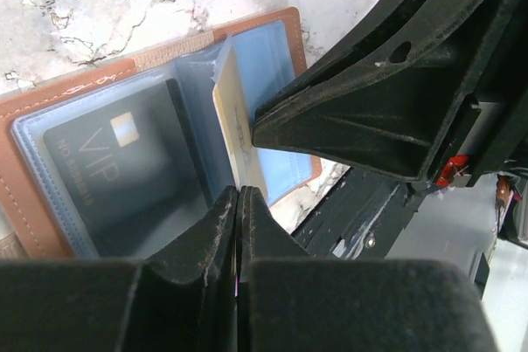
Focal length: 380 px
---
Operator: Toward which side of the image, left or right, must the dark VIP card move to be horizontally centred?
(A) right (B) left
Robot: (A) right
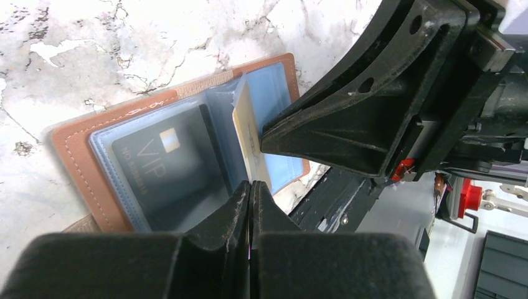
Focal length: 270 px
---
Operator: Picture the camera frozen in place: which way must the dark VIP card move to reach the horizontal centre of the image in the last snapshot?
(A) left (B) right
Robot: (B) right
